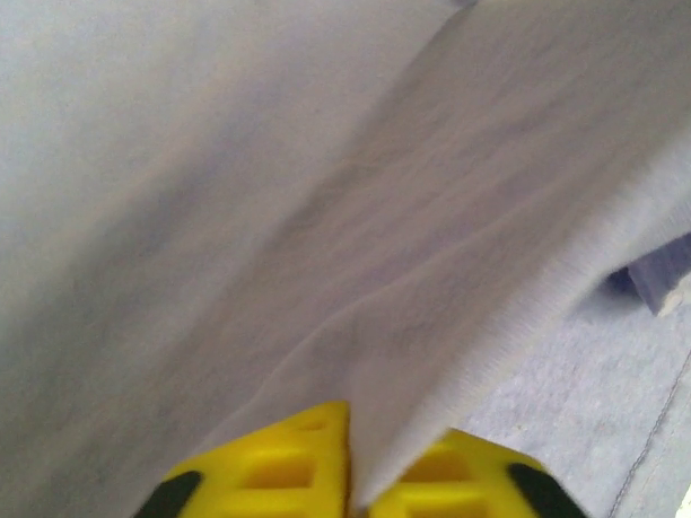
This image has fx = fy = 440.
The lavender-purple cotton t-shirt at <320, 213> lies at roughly 8.0 inches from the camera.
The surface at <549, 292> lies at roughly 2.8 inches from the camera.
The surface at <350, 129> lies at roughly 8.7 inches from the camera.
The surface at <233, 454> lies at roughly 2.7 inches from the camera.
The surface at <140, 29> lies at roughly 9.2 inches from the camera.
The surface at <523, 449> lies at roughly 6.8 inches from the camera.
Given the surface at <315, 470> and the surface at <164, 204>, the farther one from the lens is the surface at <164, 204>.
